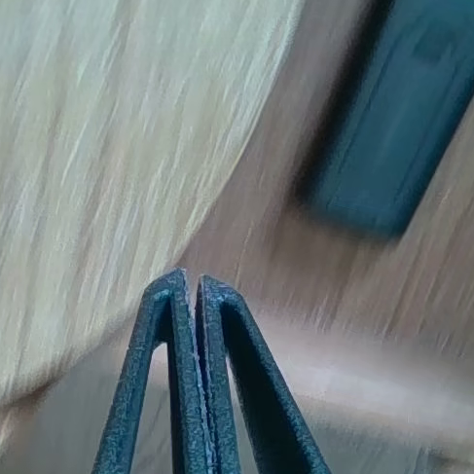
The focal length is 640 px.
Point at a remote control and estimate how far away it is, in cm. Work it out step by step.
Location: (406, 120)
Opposite edges: (361, 52), (466, 105)
Size in pixels = √((466 − 361)² + (105 − 52)²) = 118 px
True size ≈ 4.4 cm
Depth = focal length × true size / size in pixels = 640 × 4.4 / 118 = 23.9 cm
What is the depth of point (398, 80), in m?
0.24
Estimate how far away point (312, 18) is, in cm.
25.5
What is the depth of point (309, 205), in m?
0.27
